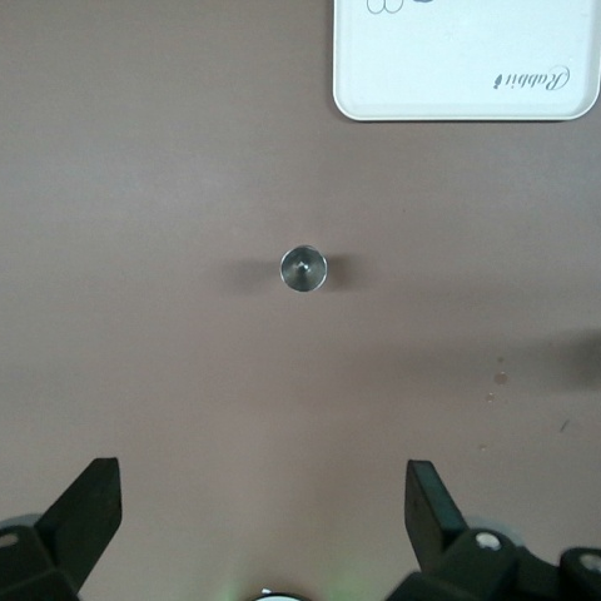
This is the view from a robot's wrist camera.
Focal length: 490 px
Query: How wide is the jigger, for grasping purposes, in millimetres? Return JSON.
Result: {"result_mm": 58}
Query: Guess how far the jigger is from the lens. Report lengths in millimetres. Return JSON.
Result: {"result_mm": 610}
